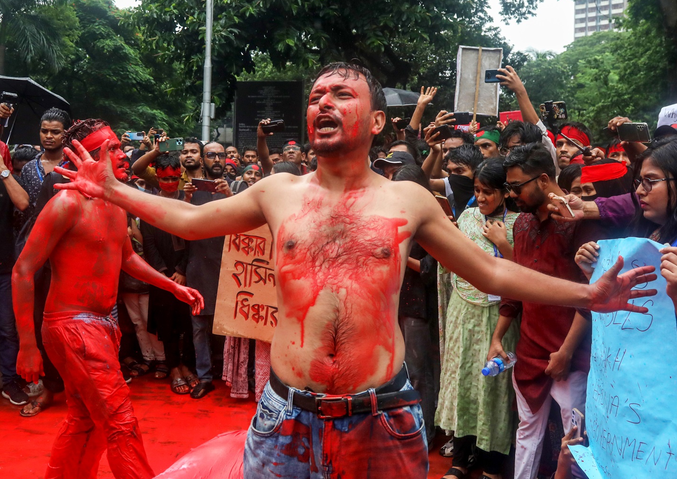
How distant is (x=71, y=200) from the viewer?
11.9 feet

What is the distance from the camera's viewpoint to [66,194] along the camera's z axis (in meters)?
3.63

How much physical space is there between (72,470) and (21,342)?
80 centimetres

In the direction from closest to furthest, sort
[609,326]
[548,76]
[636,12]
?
1. [609,326]
2. [636,12]
3. [548,76]

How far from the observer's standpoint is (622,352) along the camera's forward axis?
8.11 feet

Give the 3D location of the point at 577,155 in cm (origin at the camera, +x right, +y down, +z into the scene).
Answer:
(212, -74, 560)

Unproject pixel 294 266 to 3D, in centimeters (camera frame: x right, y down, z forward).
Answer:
(-15, 9, 221)

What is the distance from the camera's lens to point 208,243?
6602 mm

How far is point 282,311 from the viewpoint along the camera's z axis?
225 cm

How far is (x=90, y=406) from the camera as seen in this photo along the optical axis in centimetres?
358

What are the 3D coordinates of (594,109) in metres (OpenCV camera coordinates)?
(8.72, -4.43, 21.56)

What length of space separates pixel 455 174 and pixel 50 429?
4.27 metres

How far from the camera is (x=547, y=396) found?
3.85m

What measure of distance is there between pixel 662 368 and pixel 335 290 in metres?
1.24

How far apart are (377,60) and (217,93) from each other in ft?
13.8

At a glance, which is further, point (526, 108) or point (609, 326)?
point (526, 108)

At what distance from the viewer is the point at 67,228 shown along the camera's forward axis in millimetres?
3666

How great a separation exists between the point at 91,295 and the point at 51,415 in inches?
113

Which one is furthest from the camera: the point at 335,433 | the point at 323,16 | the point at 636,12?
the point at 636,12

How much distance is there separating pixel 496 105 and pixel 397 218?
4866 millimetres

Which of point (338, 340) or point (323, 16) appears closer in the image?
point (338, 340)

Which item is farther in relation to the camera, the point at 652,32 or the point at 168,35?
the point at 652,32

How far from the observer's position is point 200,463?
339 centimetres
